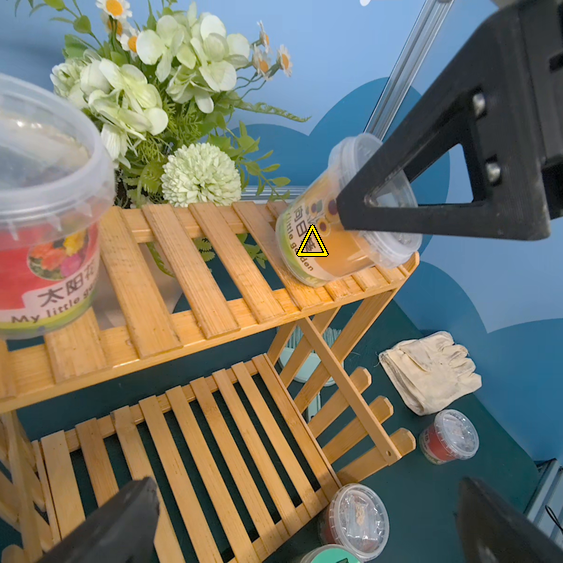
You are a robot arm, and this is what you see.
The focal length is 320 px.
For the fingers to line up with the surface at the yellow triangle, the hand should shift 4 mm to the right.
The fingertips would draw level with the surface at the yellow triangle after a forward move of 109 mm.
